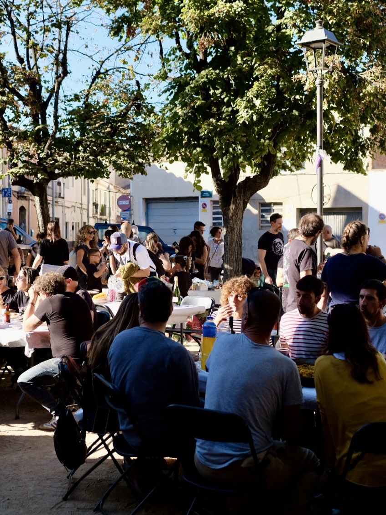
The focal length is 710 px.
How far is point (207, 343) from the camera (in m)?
5.28
